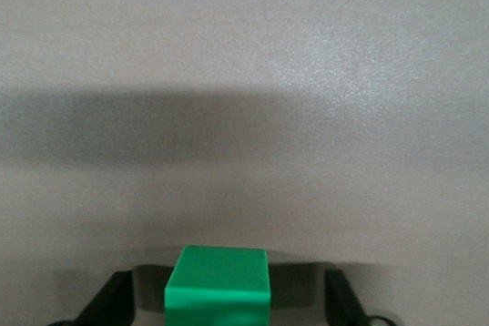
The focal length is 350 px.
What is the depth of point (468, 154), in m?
0.137
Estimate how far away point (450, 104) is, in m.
0.134
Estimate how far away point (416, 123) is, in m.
0.135
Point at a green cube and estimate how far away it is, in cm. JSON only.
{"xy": [219, 286], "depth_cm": 11.5}
